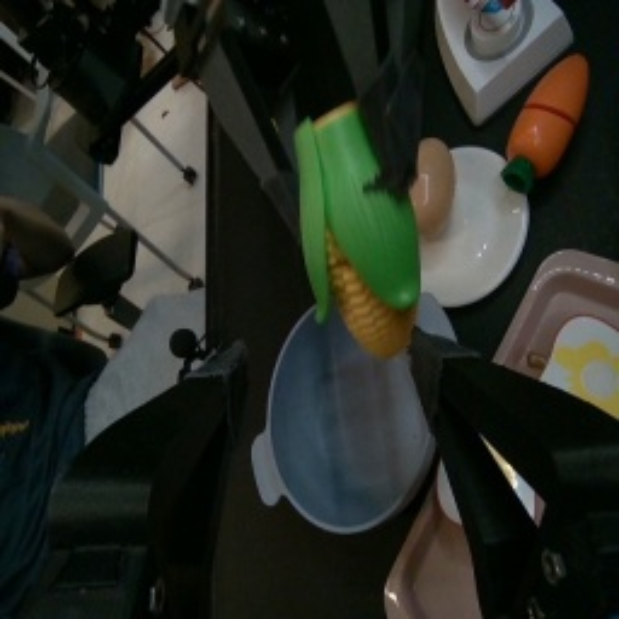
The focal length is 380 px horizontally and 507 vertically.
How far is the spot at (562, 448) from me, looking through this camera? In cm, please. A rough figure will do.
About 7 cm
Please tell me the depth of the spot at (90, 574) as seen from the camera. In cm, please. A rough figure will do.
About 7 cm
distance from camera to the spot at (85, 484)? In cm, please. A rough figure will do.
About 7 cm
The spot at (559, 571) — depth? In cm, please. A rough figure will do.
About 7 cm
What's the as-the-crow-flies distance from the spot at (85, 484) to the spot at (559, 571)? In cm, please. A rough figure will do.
About 9 cm
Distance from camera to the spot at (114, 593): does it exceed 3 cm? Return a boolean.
True
